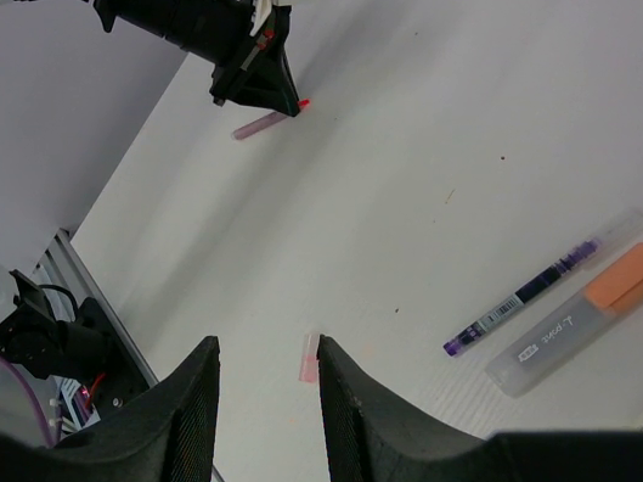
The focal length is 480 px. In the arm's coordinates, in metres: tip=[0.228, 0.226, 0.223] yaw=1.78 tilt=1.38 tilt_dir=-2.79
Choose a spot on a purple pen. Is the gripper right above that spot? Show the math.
Purple pen: at (632, 223)
Spot straight below the gripper: (471, 434)
Gap right in the image ≈ 0.118 m
Gap up in the image ≈ 0.110 m
Image right, in the arm's axes = (cos(yaw), sin(yaw)) = (cos(1.78), sin(1.78)) = (-0.208, 0.978)
Image up, in the arm's axes = (-sin(yaw), cos(yaw)) = (-0.978, -0.208)
Move = gap right × image right + gap up × image up = 0.118 × (-0.208, 0.978) + 0.110 × (-0.978, -0.208) = (-0.132, 0.093) m
Target = tip + move = (0.228, 0.226) + (-0.132, 0.093) = (0.096, 0.319) m
Length of the move = √((-0.132)² + 0.093²) = 0.161 m
Lined up (within 0.02 m)? 0.161 ≥ 0.02, so no
